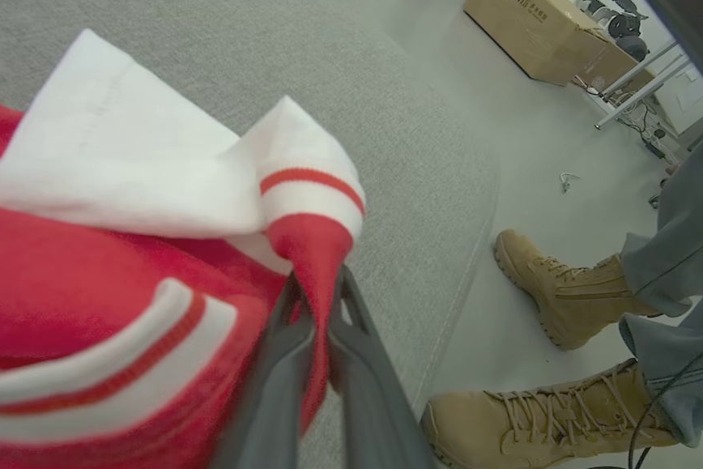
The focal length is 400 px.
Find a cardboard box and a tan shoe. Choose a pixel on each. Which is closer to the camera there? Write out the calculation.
Cardboard box: pixel (539, 27), depth ≈ 180.2 cm
Tan shoe: pixel (492, 432), depth ≈ 55.5 cm
Depths: 55.5 < 180.2
Closer: tan shoe
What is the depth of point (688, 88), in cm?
265.1
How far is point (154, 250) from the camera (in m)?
0.119
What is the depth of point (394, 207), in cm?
23.2
